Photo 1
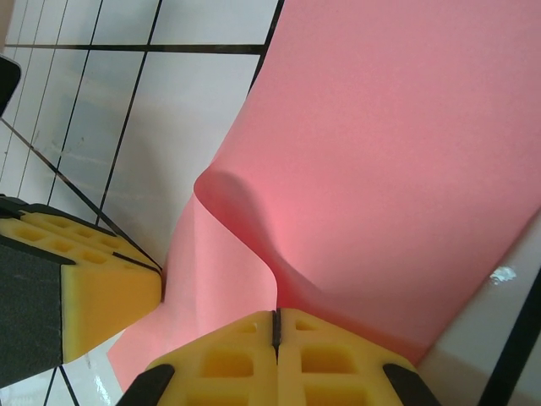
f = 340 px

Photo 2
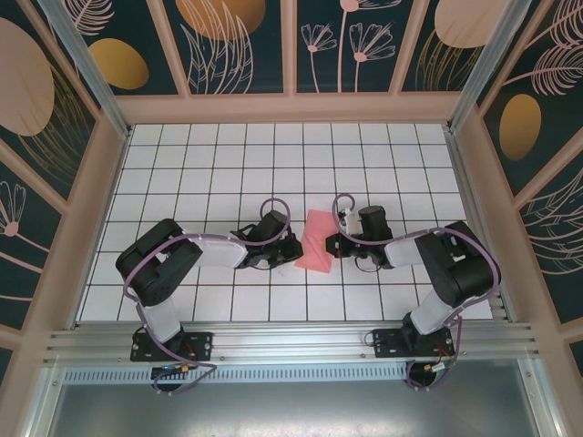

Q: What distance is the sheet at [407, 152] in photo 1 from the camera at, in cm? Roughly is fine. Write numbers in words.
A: eight centimetres
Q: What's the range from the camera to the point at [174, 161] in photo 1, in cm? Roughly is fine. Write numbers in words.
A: fifteen centimetres
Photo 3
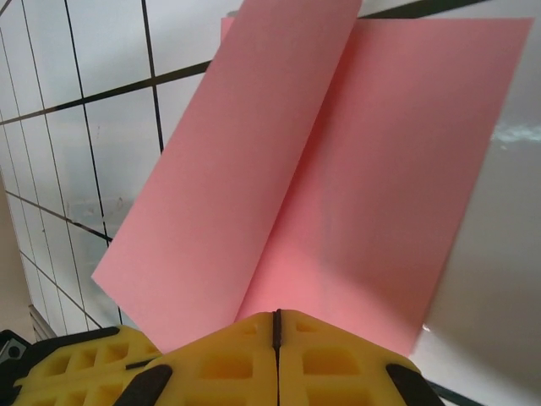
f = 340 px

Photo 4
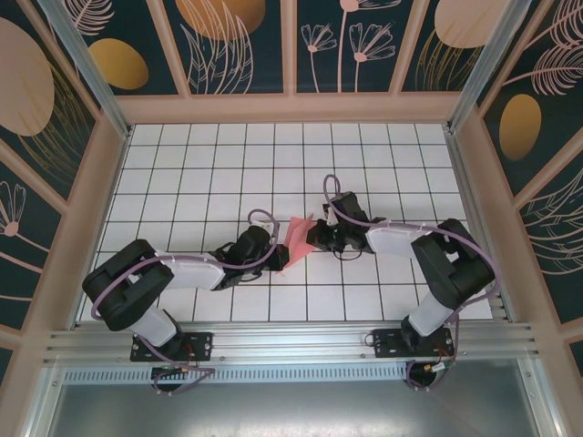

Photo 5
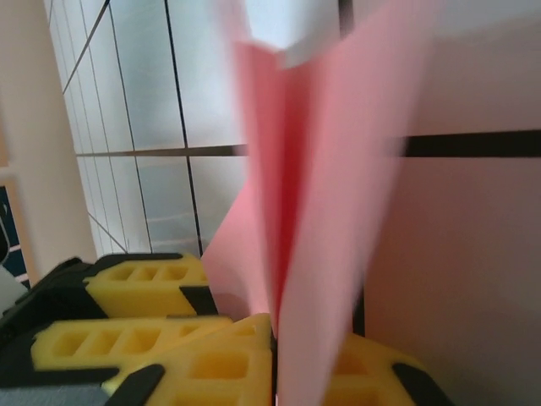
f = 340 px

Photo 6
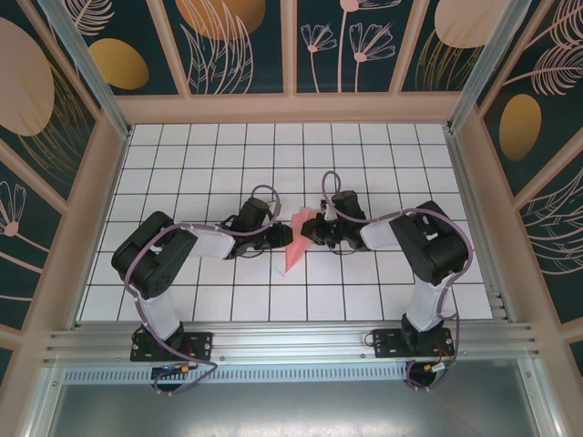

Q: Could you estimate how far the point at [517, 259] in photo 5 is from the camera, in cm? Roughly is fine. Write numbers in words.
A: five centimetres
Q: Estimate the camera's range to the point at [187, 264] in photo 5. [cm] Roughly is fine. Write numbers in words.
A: fourteen centimetres
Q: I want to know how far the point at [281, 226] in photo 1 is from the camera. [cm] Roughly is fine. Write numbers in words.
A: eleven centimetres
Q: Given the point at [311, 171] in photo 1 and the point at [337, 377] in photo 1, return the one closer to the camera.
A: the point at [337, 377] in photo 1
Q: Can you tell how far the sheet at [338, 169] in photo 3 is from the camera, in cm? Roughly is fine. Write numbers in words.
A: ten centimetres
